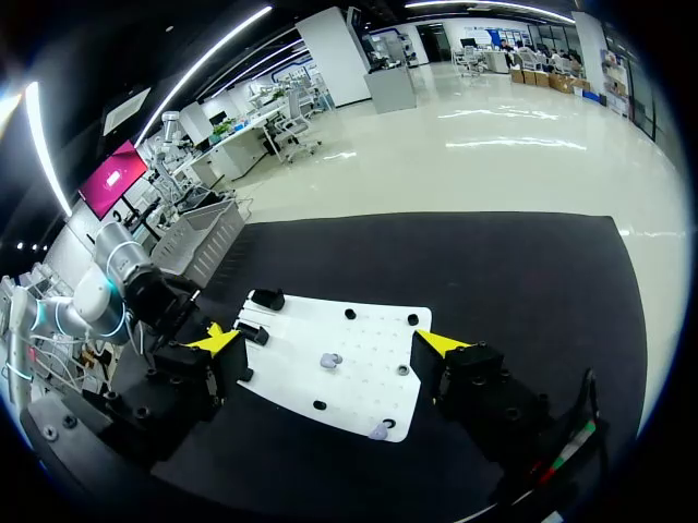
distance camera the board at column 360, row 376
23.1 centimetres

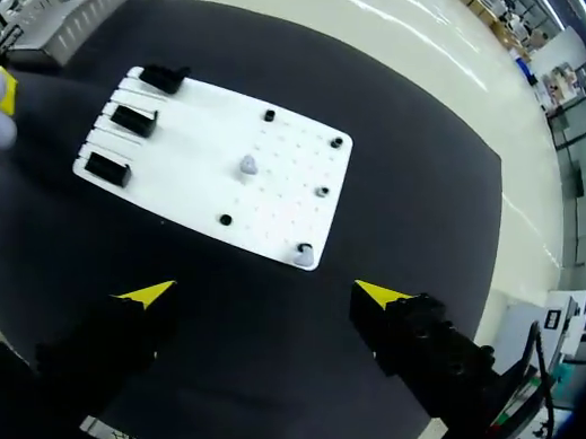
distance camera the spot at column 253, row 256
22.9 centimetres

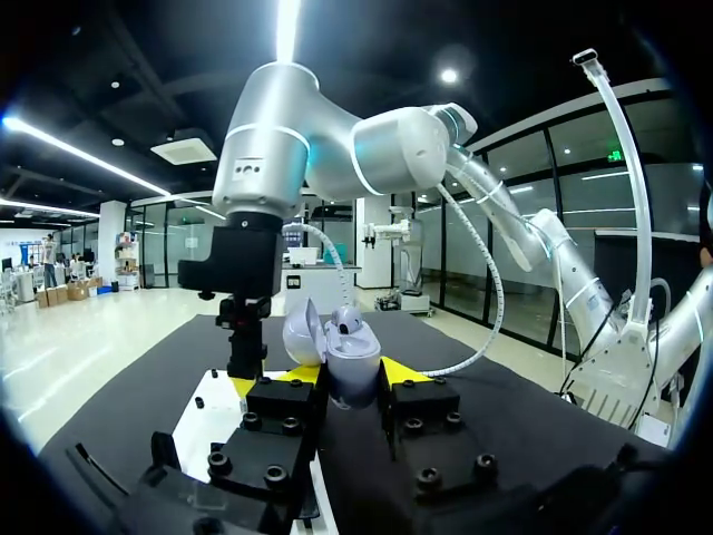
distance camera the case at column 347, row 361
10.4 centimetres

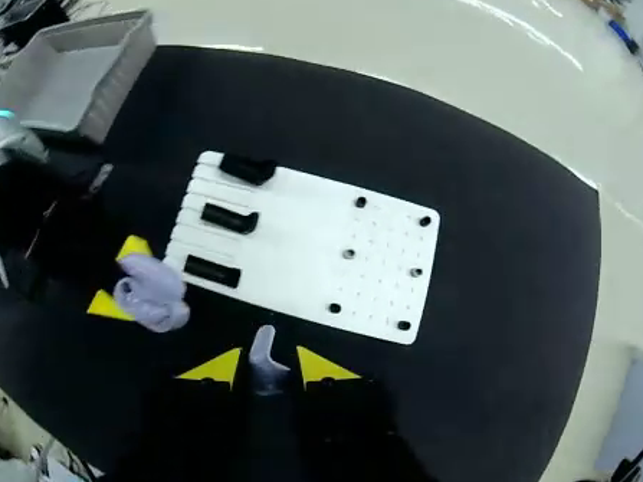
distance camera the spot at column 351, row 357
31.3 centimetres

